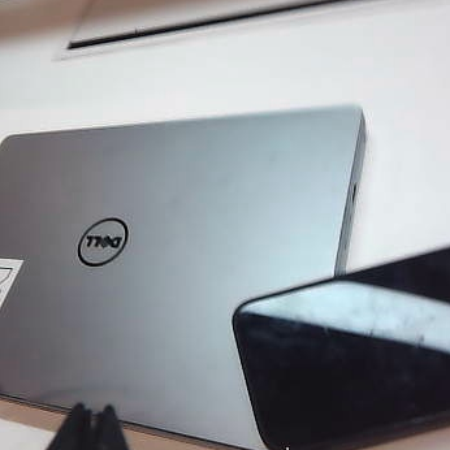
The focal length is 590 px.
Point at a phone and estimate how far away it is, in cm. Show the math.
Location: (366, 358)
Endpoints: (388, 265), (433, 426)
Size in the image = √((433 - 388)² + (426 - 265)²) = 167 px
Real size ≈ 8.0 cm
Distance from the camera = focal length × real size / size in the image = 590 × 8.0 / 167 = 28.3 cm
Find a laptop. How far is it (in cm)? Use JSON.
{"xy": [96, 264], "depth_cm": 40.2}
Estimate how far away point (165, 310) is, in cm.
35.4
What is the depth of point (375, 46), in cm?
44.5
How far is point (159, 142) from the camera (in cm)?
45.2
